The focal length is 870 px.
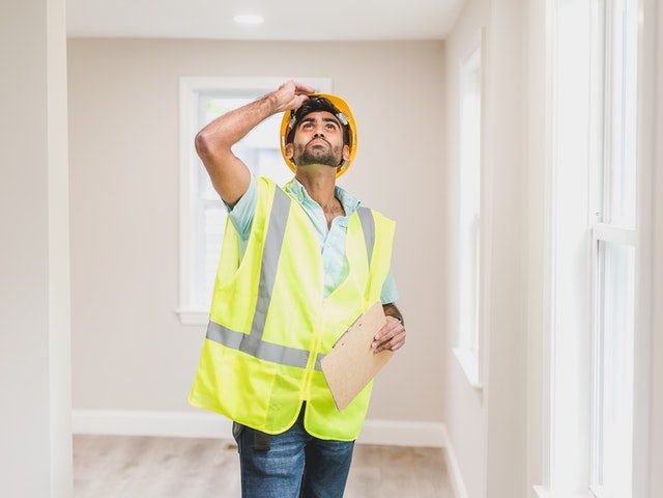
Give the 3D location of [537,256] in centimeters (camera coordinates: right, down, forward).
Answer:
(61, 2, 255)

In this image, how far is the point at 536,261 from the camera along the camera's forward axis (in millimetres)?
2572

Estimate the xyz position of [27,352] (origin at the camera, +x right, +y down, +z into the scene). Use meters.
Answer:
(-0.92, 0.31, 2.62)

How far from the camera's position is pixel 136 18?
472 cm

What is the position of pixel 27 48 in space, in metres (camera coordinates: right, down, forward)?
(-0.91, -0.60, 2.58)

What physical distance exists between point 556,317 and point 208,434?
3.54 metres

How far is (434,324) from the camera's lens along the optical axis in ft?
17.6

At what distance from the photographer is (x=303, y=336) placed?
7.03 feet

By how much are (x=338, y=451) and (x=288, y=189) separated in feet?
2.26

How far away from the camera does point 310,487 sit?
7.44 ft

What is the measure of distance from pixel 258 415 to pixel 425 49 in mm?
3650

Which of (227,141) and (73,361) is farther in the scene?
(73,361)

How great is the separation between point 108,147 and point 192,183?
1.86ft

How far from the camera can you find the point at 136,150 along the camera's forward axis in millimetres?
5422

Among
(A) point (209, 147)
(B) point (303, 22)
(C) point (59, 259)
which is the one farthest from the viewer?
(B) point (303, 22)

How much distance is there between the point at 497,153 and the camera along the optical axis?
9.41 ft

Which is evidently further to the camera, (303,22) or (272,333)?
(303,22)

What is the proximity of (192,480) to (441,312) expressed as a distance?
1819mm

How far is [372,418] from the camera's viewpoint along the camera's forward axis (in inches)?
214

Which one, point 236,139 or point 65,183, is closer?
point 236,139

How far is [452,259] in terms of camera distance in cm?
487

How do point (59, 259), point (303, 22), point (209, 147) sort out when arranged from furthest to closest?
point (303, 22) > point (59, 259) > point (209, 147)

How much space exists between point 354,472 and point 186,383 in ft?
4.32
